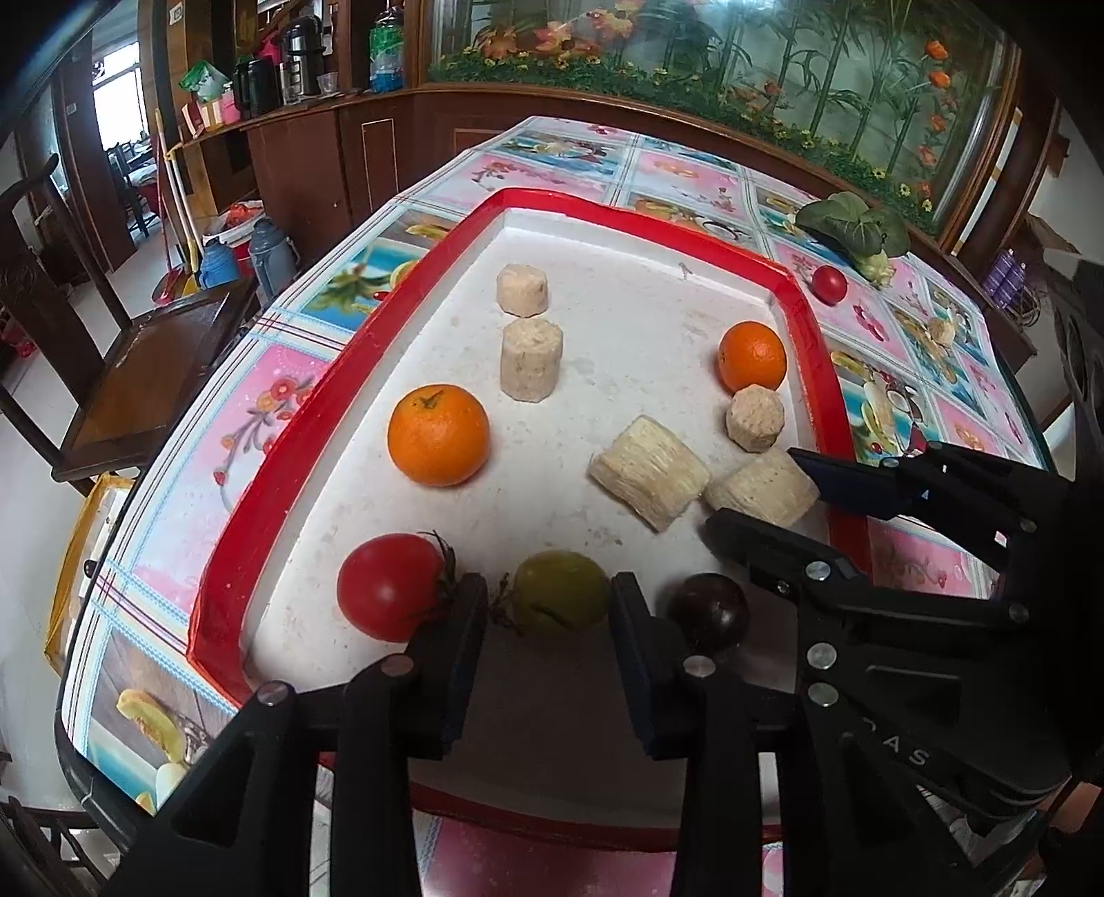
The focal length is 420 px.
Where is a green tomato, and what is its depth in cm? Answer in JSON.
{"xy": [561, 593], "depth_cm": 10.4}
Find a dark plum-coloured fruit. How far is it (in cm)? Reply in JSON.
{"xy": [711, 613], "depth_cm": 10.7}
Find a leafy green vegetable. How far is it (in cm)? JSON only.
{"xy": [853, 223], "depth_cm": 29.9}
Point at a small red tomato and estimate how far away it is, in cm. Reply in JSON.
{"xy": [829, 282], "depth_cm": 24.7}
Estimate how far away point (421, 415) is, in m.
0.12
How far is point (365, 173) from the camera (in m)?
0.99
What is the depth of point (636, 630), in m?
0.08
